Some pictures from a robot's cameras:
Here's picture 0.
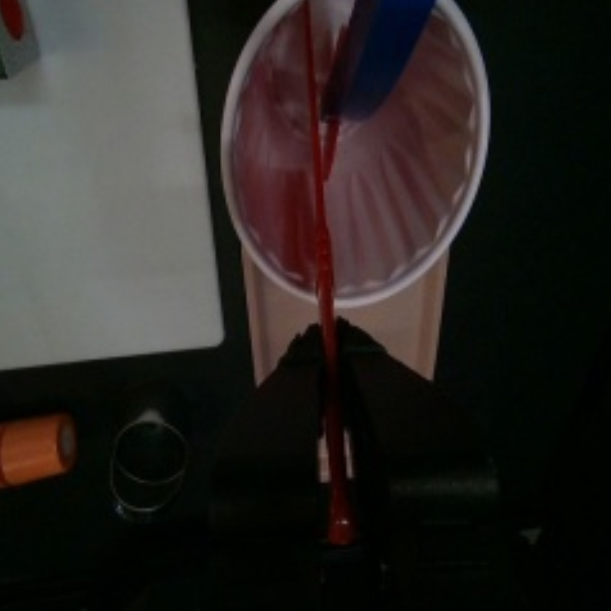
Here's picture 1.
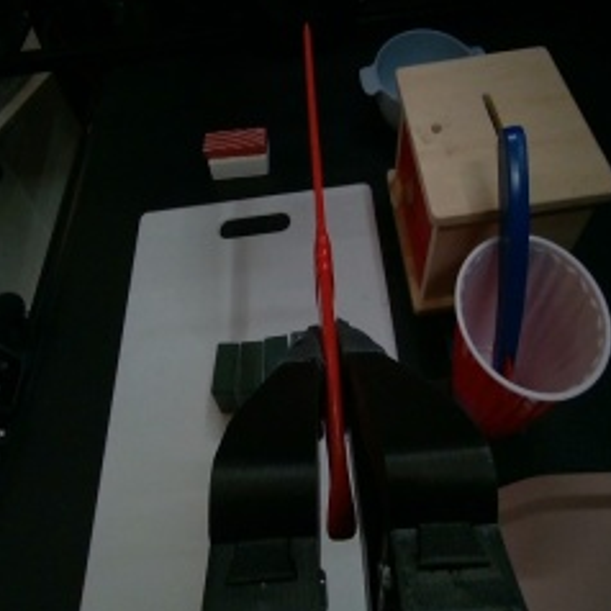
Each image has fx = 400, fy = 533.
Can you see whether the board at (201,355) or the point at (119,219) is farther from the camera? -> the point at (119,219)
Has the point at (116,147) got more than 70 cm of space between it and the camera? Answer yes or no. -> No
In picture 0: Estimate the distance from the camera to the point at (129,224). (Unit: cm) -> Maybe 27.0 cm.
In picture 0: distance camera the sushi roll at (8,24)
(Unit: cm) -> 19.5 cm, roughly.
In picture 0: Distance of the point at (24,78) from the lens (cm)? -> Estimated at 22.4 cm.
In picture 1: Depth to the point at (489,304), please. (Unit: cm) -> Roughly 34.1 cm.
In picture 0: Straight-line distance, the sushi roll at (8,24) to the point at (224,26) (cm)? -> Roughly 10.5 cm in a straight line.
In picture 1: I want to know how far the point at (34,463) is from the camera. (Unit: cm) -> 36.4 cm or so.
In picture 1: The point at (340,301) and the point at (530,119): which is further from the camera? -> The point at (340,301) is the more distant one.
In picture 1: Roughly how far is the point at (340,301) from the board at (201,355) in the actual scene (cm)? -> About 14.6 cm apart.
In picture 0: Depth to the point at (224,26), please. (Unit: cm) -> 22.5 cm or so.
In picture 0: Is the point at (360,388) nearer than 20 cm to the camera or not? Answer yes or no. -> Yes
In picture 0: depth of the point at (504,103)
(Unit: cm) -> Its depth is about 26.6 cm.
